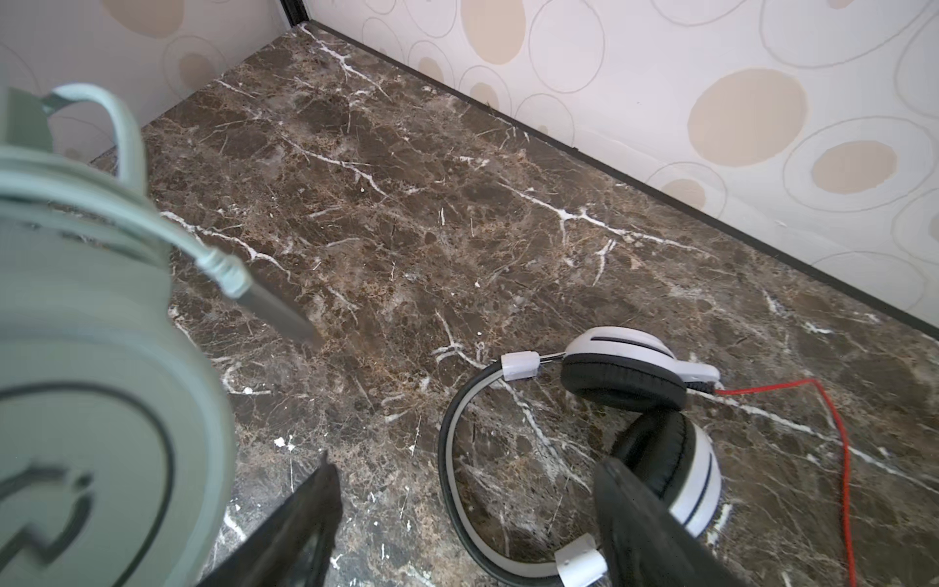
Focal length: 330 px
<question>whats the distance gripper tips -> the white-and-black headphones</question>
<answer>approximately 199 mm</answer>
